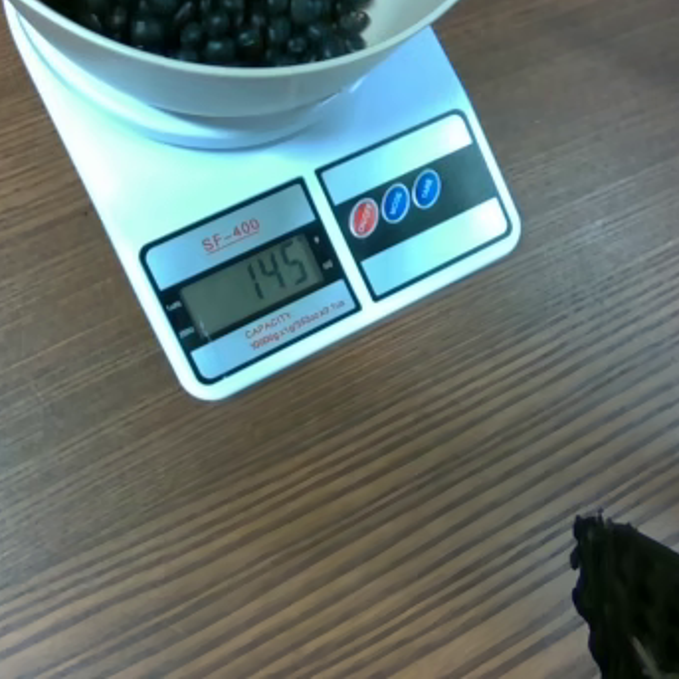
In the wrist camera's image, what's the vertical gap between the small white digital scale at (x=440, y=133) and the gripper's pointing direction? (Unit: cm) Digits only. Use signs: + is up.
2.8
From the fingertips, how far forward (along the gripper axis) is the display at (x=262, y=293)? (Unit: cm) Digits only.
15.1
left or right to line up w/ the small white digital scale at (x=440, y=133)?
right
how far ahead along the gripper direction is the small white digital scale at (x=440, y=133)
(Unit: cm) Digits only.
19.2
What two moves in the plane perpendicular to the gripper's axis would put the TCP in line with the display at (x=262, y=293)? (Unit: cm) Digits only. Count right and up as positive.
-1.1, -2.4
